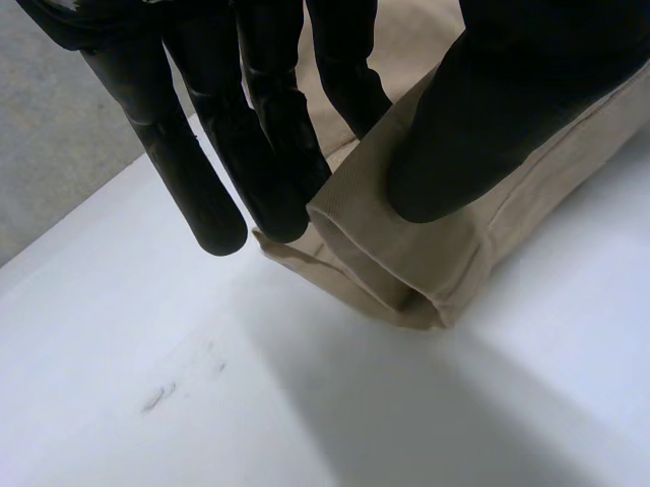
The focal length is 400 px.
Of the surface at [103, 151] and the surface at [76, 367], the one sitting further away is the surface at [103, 151].
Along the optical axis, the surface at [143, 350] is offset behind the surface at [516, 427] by 14.6cm.
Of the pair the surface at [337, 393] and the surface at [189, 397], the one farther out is the surface at [189, 397].
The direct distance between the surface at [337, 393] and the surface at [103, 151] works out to 66.1cm.
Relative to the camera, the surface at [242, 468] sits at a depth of 20.8cm.
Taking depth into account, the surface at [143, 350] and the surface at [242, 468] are 14.9cm apart.
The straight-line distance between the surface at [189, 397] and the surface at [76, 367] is 15.6cm.
